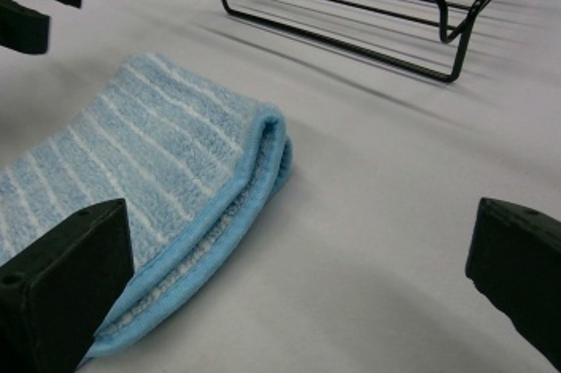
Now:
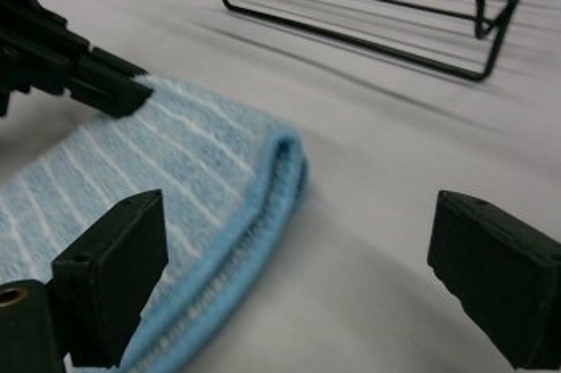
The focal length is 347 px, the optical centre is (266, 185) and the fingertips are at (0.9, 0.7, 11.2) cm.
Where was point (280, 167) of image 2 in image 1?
[266, 145]
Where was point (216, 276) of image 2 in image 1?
[205, 239]
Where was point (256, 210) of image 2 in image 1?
[243, 181]
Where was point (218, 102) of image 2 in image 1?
[213, 89]
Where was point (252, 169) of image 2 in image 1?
[242, 147]
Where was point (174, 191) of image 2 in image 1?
[171, 165]
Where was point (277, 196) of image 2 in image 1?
[262, 170]
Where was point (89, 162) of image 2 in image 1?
[93, 142]
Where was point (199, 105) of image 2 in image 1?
[196, 92]
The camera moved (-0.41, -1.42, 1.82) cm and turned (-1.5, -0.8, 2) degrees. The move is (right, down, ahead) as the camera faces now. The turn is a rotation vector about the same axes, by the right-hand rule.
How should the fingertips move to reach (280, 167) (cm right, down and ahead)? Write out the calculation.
Match in image 1: (266, 145)
Lens distortion: small
Without the rotation = (266, 145) rotated by (1.5, 0.8, -2) degrees = (269, 136)
Disparity in y = 136 - 167 = -31 px
Pixels from centre = 136 - 185 = -49 px
Depth = (focal length * move down - pixels from centre * move ahead) / disparity = (347 * (-1.42) - (-49) * 1.82) / (-31) = (-492.74 - (-89.18)) / (-31) = -403.56 / (-31) = 13.0 cm
Right of the camera = (x - centre x) * depth / focal length = (280 - 266) * 13.0 / 347 = 0.5 cm
Down from the camera = (y - centre y) * depth / focal length = (167 - 185) * 13.0 / 347 = -0.7 cm
From the fingertips = (right, down, depth) - fingertips = (0.5, -0.7, 13.0) - (0.9, 0.7, 11.2) = (-0.4, -1.4, 1.8) cm
Would the fingertips close on that exact spot? no
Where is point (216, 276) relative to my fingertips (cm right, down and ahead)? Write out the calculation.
Match in image 1: (205, 239)
Lens distortion: small
Without the rotation = (205, 239) rotated by (1.5, 0.8, -2) degrees = (212, 232)
Disparity in y = 232 - 276 = -44 px
Pixels from centre = 232 - 185 = 47 px
Depth = (focal length * move down - pixels from centre * move ahead) / disparity = (347 * (-1.42) - 47 * 1.82) / (-44) = (-492.74 - 85.54) / (-44) = -578.28 / (-44) = 13.1 cm
Right of the camera = (x - centre x) * depth / focal length = (216 - 266) * 13.1 / 347 = -1.9 cm
Down from the camera = (y - centre y) * depth / focal length = (276 - 185) * 13.1 / 347 = 3.4 cm
From the fingertips = (right, down, depth) - fingertips = (-1.9, 3.4, 13.1) - (0.9, 0.7, 11.2) = (-2.8, 2.7, 1.9) cm
Would the fingertips close on that exact spot? no
